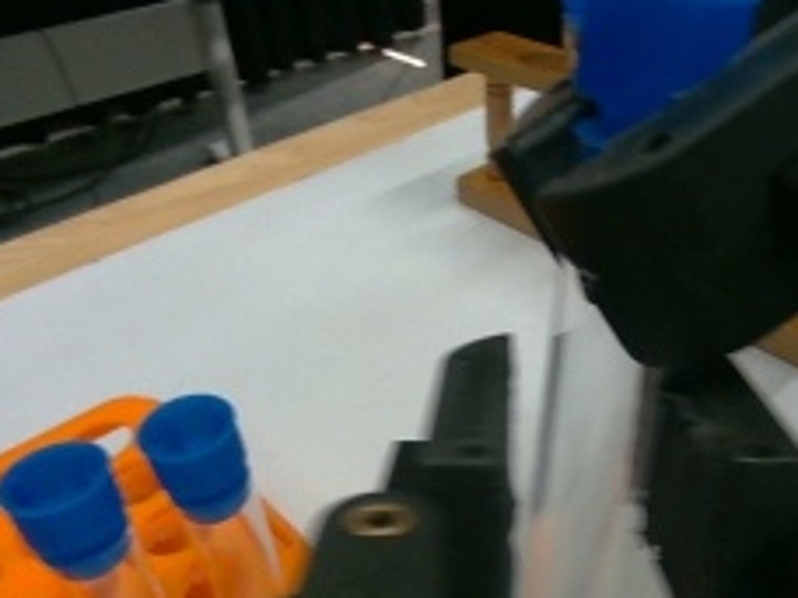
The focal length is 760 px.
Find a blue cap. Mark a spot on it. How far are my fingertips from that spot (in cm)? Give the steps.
Where the fingertips would meet: pixel (576, 425), depth ≈ 11.4 cm
Blue cap: pixel (54, 491), depth ≈ 11.7 cm
Ahead = object depth − fingertip depth = 11.7 − 11.4 = 0.3 cm
Right of the fingertips ≈ -8.0 cm
Down from the fingertips ≈ 1.0 cm
Total distance = √(ahead² + right² + down²) = √(0.3² + (-8.0)² + 1.0²) = 8.1 cm
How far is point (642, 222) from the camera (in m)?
0.068
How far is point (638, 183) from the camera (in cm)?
6.6
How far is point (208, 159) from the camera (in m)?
1.899
